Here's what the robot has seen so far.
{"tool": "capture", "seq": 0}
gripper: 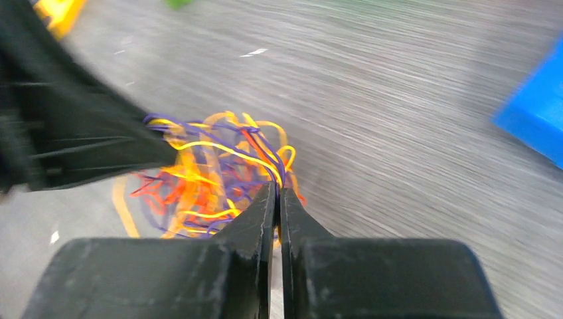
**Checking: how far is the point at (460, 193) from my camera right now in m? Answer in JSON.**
{"value_m": 0.198}

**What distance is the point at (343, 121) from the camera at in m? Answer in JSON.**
{"value_m": 0.240}

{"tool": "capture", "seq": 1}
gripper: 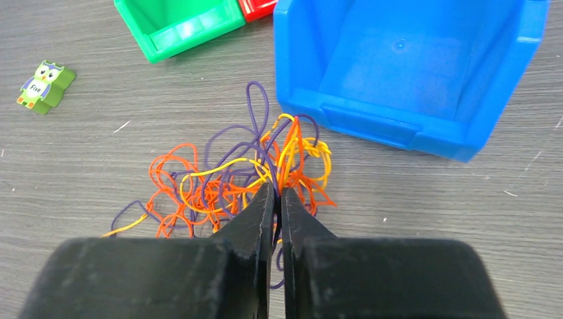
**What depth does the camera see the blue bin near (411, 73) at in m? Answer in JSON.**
{"value_m": 0.271}

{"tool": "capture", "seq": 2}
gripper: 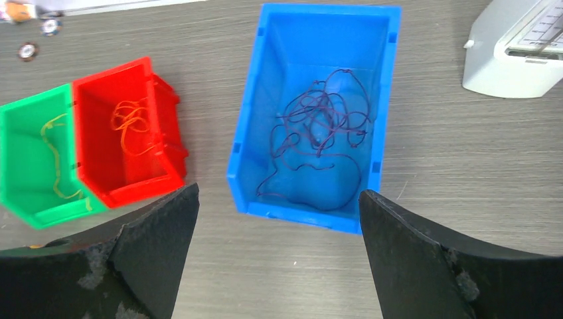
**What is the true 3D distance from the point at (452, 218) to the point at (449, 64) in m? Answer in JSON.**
{"value_m": 0.204}

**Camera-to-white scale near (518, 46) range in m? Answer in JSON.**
{"value_m": 0.303}

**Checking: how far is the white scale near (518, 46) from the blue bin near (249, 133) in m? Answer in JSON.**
{"value_m": 0.302}

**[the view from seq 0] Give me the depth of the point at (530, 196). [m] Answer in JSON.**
{"value_m": 0.185}

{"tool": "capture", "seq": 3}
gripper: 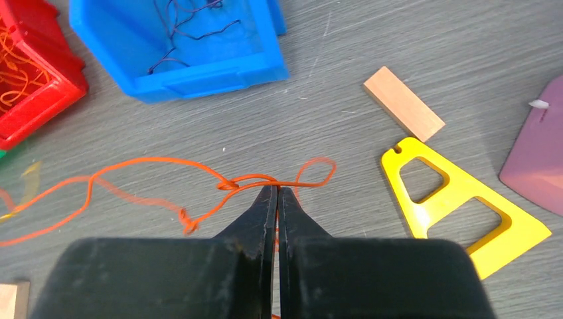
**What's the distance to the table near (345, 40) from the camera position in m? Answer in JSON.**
{"value_m": 0.285}

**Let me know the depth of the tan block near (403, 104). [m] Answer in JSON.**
{"value_m": 0.253}

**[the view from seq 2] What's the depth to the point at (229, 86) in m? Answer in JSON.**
{"value_m": 0.440}

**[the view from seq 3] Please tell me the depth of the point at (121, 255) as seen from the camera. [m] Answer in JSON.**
{"value_m": 0.033}

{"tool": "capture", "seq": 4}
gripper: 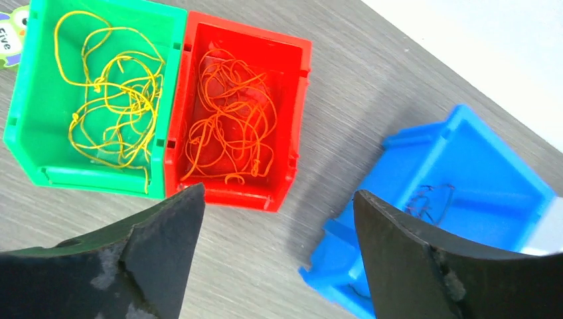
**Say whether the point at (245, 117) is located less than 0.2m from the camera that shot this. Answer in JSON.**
{"value": false}

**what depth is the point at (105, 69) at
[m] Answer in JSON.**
{"value_m": 0.297}

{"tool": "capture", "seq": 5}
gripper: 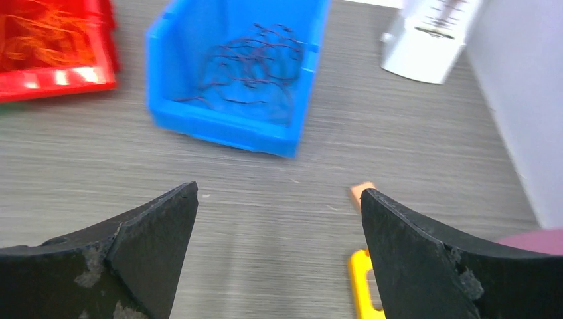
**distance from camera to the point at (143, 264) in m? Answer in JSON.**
{"value_m": 0.095}

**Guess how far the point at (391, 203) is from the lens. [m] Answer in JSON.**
{"value_m": 0.117}

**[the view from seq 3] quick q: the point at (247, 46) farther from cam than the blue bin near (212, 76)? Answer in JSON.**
{"value": true}

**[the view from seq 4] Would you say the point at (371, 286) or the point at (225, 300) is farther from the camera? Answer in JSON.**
{"value": "point at (225, 300)"}

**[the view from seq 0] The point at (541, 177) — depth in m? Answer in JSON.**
{"value_m": 0.186}

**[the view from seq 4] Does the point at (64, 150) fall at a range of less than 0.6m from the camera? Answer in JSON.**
{"value": true}

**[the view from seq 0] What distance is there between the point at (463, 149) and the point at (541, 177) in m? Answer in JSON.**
{"value_m": 0.048}

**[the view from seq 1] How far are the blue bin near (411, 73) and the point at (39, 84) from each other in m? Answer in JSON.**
{"value_m": 0.461}

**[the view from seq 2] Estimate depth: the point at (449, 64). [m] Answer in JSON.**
{"value_m": 0.385}

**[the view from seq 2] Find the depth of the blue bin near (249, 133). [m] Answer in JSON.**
{"value_m": 0.313}

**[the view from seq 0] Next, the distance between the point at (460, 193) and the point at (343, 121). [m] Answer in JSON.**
{"value_m": 0.100}

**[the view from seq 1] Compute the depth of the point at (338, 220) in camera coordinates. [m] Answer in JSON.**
{"value_m": 0.244}

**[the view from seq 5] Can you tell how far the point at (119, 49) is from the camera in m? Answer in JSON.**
{"value_m": 0.390}

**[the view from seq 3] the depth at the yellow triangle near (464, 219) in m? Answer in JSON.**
{"value_m": 0.243}

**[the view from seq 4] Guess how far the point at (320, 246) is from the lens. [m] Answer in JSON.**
{"value_m": 0.353}

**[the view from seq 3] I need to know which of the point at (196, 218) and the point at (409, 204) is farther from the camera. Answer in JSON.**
{"value": "point at (196, 218)"}

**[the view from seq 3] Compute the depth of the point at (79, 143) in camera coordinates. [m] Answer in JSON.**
{"value_m": 0.338}

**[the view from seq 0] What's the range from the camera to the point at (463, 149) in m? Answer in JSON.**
{"value_m": 0.205}

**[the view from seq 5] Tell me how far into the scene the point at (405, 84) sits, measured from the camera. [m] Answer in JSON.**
{"value_m": 0.420}

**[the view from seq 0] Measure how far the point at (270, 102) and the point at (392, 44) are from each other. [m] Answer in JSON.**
{"value_m": 0.116}

